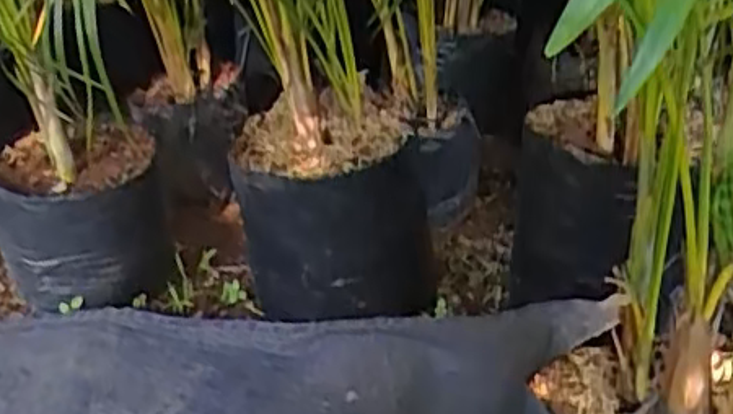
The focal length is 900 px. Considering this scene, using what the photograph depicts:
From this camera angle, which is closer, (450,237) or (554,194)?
(554,194)

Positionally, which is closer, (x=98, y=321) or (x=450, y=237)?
(x=98, y=321)

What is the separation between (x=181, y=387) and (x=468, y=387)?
30.0 centimetres

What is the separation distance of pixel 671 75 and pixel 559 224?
41.5 centimetres

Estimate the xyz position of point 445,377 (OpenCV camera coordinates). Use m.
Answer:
(0.062, 0.134, 0.714)

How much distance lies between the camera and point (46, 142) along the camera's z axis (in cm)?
109.9

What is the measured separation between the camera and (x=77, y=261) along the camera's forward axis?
3.514 feet

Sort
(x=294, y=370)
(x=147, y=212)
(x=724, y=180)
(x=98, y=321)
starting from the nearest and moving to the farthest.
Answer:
(x=724, y=180) → (x=294, y=370) → (x=98, y=321) → (x=147, y=212)

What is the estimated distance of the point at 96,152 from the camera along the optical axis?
1.176m

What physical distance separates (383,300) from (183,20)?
2.042 ft

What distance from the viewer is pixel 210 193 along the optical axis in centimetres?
137.9

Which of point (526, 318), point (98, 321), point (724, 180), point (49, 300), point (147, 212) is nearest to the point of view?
point (724, 180)

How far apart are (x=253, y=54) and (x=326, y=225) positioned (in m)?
0.801

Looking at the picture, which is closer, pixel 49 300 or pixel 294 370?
pixel 294 370

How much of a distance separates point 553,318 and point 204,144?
0.772 metres

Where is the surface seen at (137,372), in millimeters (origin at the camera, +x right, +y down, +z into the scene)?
(-224, 161, 884)

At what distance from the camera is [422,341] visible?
759mm

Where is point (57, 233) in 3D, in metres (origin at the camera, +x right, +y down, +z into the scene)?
(-0.361, 0.031, 1.056)

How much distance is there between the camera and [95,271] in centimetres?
108.2

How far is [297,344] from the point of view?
2.895 ft

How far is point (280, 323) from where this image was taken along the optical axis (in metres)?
0.914

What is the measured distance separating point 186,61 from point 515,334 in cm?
84.8

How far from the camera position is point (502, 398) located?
25.29 inches
